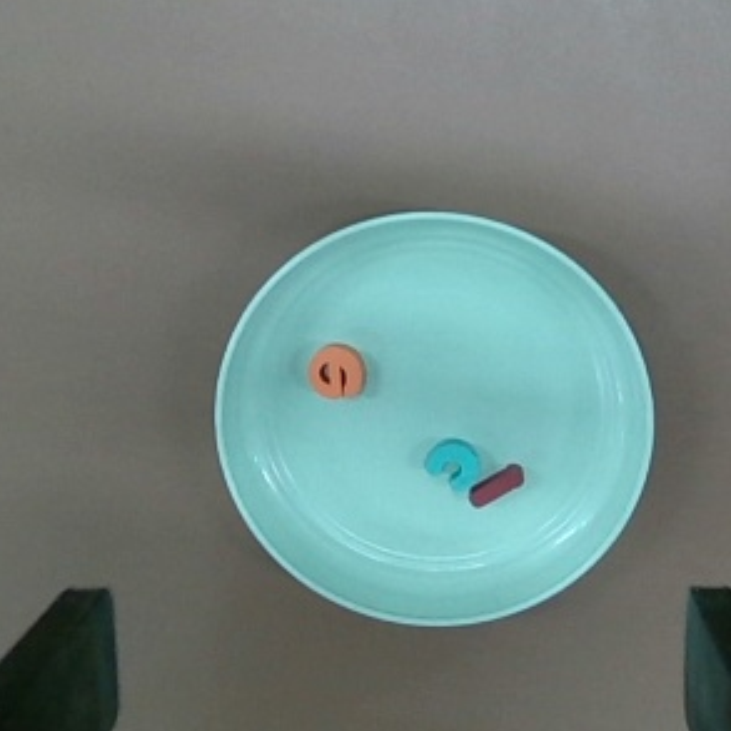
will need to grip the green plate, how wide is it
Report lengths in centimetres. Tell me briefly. About 19.6 cm, judging by the image.
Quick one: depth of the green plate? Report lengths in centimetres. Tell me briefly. Roughly 44.8 cm from the viewpoint.
